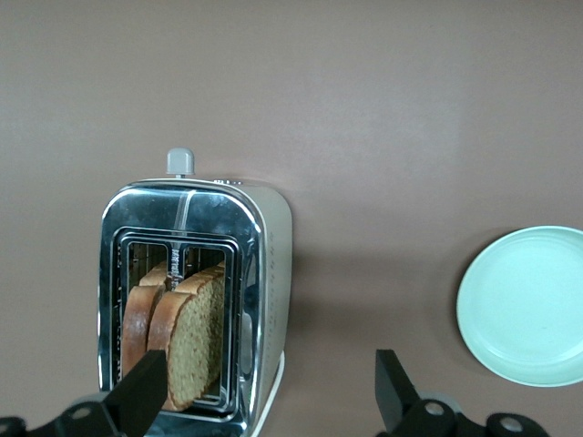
Input: On the wrist camera, does the arm need to shift up or down to be pointed dead at the toaster at (185,222)?
Output: up
Input: Gripper needs to go left or right to reach the toaster at (185,222)?
Output: left
Input: How far to the left or right of where the gripper is pointing is the mint-green plate at (521,287) in inches? Round it. Count right as positive.
Output: +12
